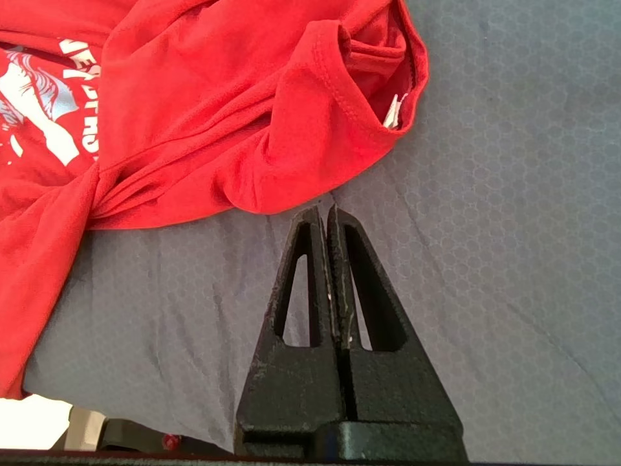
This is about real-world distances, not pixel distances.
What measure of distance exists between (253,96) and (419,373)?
19.8cm

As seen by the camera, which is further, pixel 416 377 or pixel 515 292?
pixel 515 292

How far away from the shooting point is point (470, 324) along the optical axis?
22.8 centimetres

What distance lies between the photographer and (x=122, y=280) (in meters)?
0.29

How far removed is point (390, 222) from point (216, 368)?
0.464 feet

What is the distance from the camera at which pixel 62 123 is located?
0.29 meters

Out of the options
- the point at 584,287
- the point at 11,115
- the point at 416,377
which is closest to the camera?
the point at 416,377

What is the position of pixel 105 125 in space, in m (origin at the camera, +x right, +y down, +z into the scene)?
(-0.131, -0.069, 0.258)

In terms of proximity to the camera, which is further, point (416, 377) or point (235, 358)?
point (235, 358)

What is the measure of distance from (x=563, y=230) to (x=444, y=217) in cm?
5.9

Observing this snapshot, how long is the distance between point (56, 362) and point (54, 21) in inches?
10.05

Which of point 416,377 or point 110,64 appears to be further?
point 110,64

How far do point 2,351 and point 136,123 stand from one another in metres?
0.21

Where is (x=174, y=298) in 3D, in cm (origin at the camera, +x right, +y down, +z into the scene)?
(-9.1, 4.4, 27.2)

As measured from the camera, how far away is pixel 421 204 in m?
0.24

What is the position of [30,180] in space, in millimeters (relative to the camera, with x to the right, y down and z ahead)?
(-209, -39, 297)

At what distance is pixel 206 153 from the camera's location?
0.826 feet

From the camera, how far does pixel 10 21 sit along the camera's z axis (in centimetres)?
29.9

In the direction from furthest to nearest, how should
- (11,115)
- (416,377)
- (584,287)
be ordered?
(11,115) → (584,287) → (416,377)

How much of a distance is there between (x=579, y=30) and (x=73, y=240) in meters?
0.33

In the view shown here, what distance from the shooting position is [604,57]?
21.9cm

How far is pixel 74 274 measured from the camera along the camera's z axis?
30.4 centimetres

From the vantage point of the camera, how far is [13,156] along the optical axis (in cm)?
29.9
